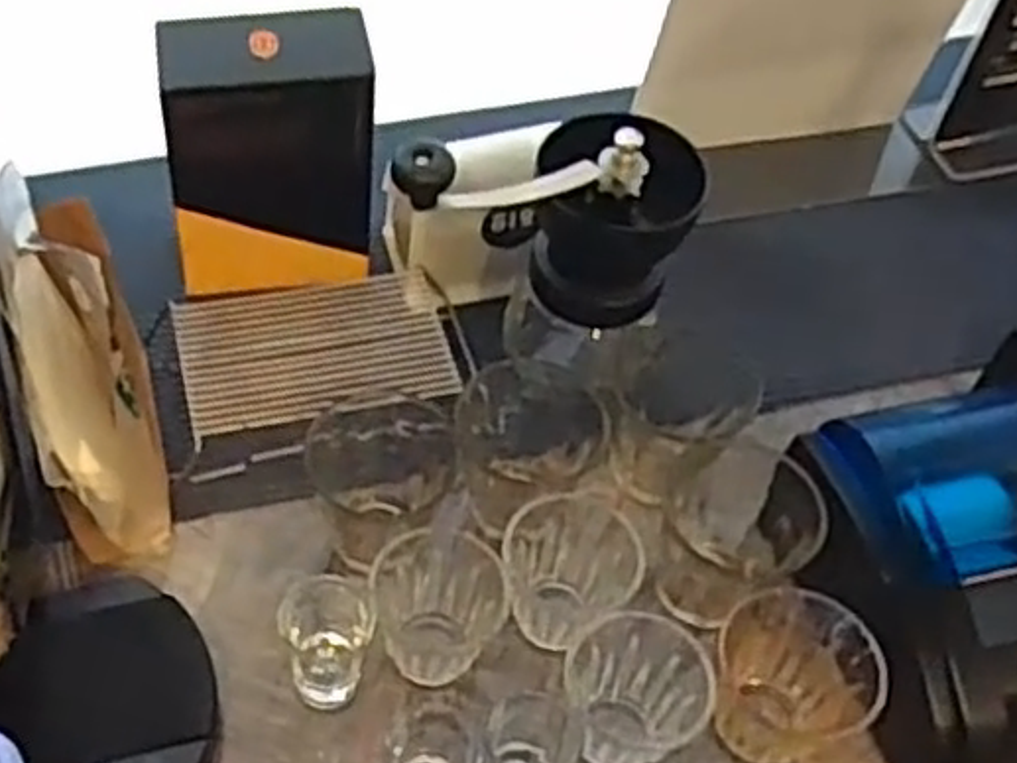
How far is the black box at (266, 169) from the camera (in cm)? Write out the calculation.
Edge pixels: (264, 14), (264, 290)
True span ≈ 16.3 cm
Span in pixels = 290 - 14 = 276 px
Focal length ≈ 1240 px
Distance from the camera = focal length * true span / span in pixels = 1240 * 16.3 / 276 = 73.2 cm
